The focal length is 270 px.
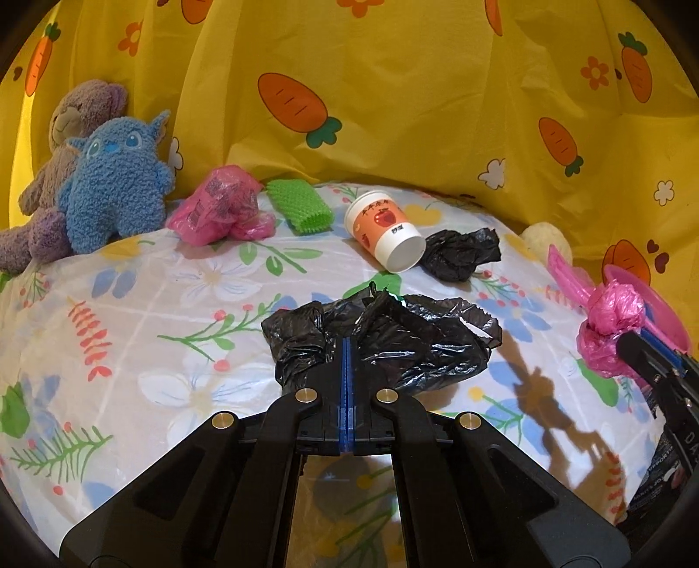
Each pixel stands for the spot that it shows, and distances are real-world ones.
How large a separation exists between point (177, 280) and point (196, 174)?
192 millimetres

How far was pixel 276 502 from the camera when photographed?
0.134 feet

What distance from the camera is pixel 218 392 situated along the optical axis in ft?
0.522

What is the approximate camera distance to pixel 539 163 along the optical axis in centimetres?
43.7

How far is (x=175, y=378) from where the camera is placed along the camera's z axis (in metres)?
0.158

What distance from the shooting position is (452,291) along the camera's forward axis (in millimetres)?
281

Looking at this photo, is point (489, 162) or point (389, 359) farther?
point (489, 162)

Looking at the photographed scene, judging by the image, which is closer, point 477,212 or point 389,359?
point 389,359

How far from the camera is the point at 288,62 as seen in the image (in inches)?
12.29

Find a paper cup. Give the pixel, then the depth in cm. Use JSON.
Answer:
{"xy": [385, 232], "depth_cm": 27.4}

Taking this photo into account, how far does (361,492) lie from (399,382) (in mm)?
76

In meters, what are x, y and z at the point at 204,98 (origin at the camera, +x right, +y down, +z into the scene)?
(-0.189, -0.239, 0.256)

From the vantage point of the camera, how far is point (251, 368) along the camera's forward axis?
180 mm

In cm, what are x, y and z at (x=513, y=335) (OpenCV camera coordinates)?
(17.6, 6.0, 23.6)

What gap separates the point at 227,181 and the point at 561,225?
0.740 m

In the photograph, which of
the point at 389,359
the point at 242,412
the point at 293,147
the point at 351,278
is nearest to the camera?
the point at 389,359

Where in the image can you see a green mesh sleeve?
[299, 208]

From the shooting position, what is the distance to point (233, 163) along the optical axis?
0.336m

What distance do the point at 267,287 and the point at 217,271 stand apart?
6.4cm

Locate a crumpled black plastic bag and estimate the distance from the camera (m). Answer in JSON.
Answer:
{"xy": [415, 345], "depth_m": 0.129}
